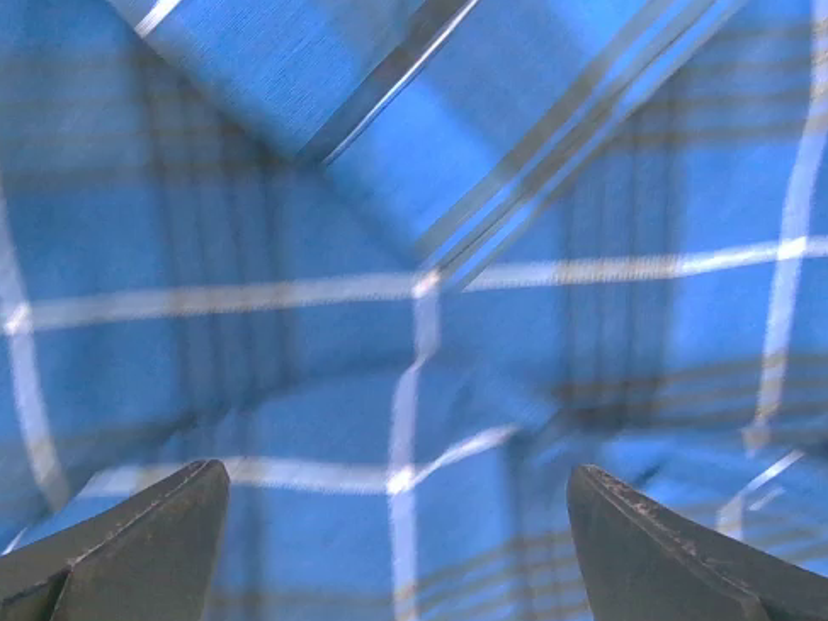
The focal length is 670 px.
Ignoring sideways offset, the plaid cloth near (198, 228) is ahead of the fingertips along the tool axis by 84 millimetres.
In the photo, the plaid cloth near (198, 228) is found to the left of the gripper.
